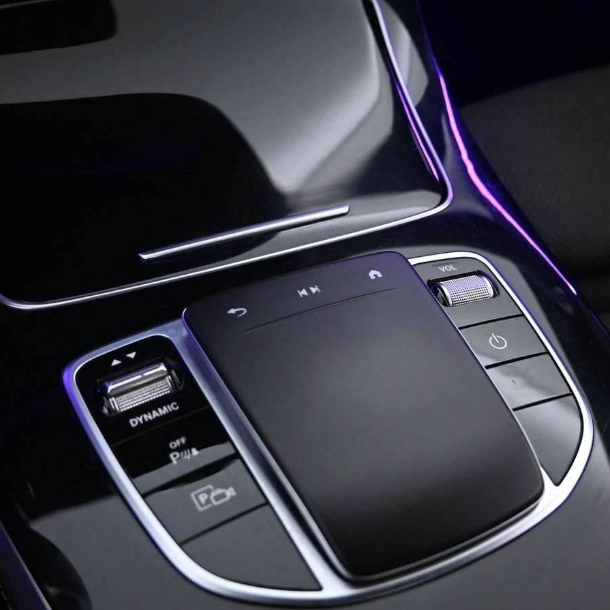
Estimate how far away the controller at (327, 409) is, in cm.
24.2
